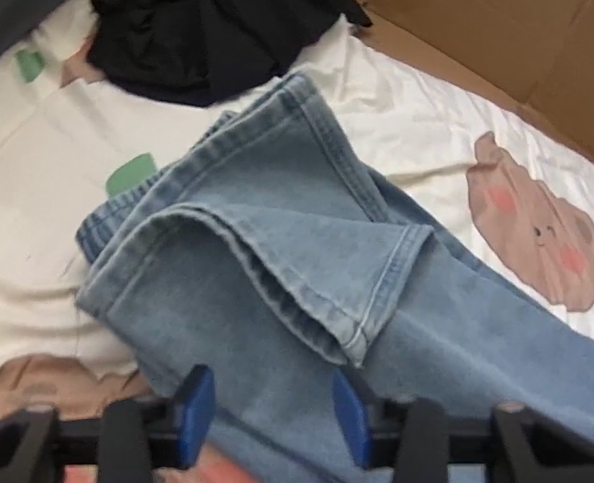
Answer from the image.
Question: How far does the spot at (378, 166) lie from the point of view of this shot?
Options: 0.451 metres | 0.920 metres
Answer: 0.451 metres

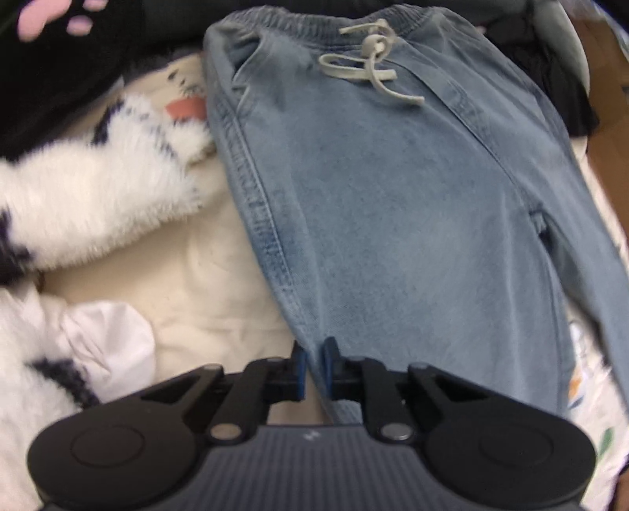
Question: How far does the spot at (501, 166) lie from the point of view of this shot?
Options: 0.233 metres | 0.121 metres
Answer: 0.233 metres

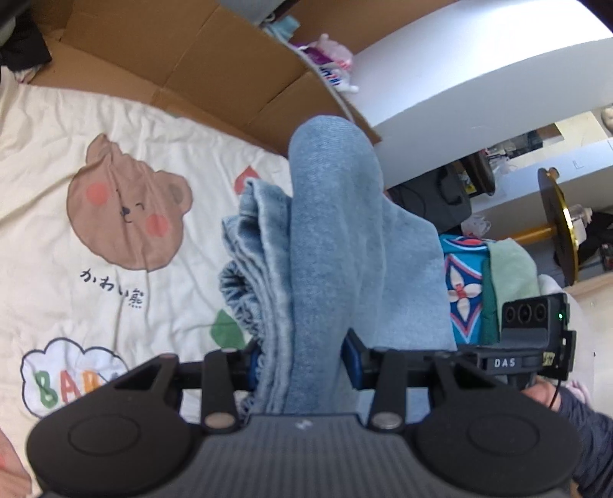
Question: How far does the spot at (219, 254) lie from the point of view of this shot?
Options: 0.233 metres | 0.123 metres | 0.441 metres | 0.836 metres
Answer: 0.441 metres

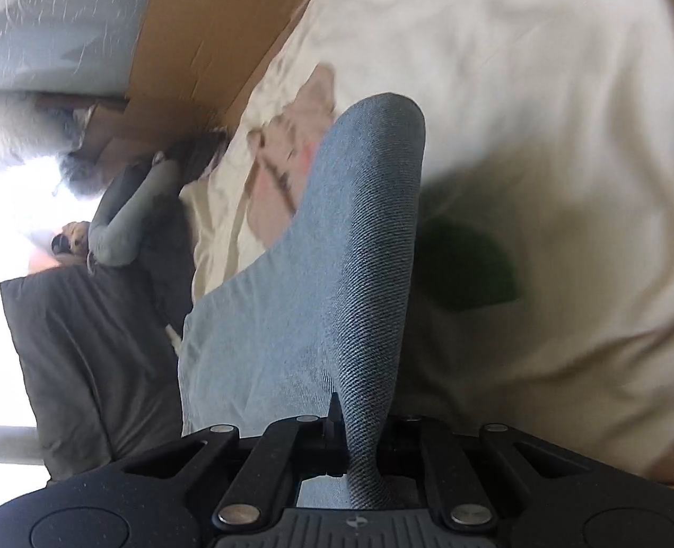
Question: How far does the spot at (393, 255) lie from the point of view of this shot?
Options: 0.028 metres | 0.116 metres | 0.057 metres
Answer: 0.116 metres

